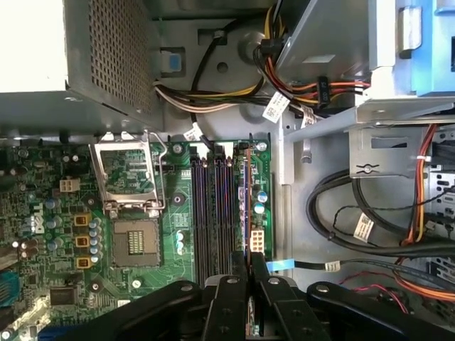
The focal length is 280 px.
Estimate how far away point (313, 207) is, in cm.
25.4
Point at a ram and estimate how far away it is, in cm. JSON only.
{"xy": [244, 202], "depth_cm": 23.1}
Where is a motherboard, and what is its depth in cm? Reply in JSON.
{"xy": [43, 234], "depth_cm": 24.3}
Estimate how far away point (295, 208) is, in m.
0.259
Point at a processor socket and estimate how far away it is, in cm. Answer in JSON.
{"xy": [131, 239], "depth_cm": 24.3}
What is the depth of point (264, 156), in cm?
24.3
